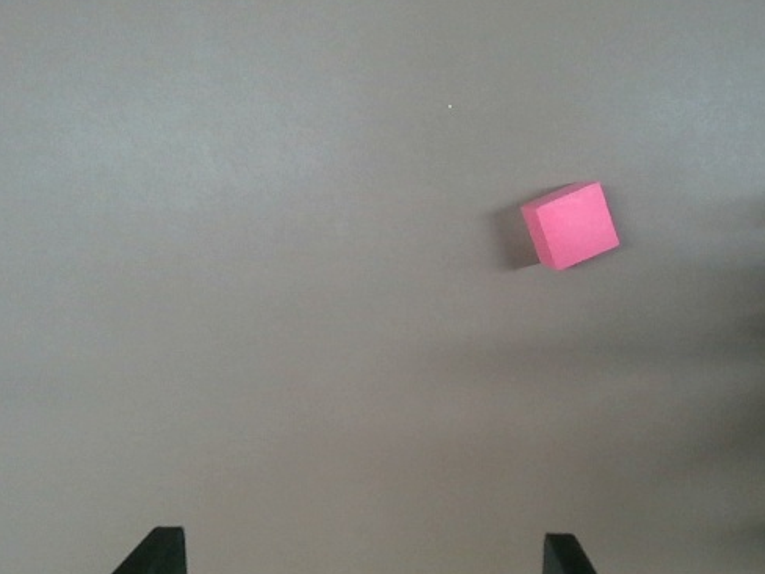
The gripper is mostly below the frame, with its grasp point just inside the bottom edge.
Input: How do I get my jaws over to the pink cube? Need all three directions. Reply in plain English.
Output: 0.156m to the right, 0.128m up and 0.376m forward, relative to the hand.
